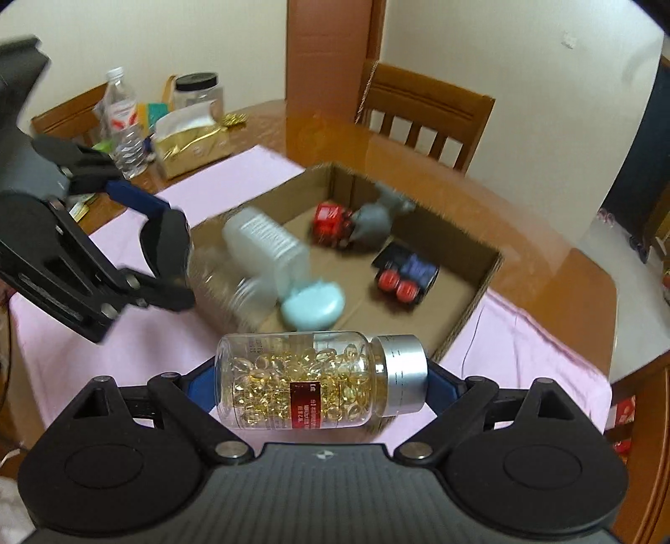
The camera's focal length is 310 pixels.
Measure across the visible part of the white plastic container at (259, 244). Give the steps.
Physical size ≈ 10.2 cm
Opposite edges: (227, 219), (307, 284)
Size in pixels = √((307 - 227)² + (284 - 219)²) = 103 px
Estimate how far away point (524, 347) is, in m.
0.30
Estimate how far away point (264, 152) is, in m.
0.55
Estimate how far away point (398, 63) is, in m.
1.73
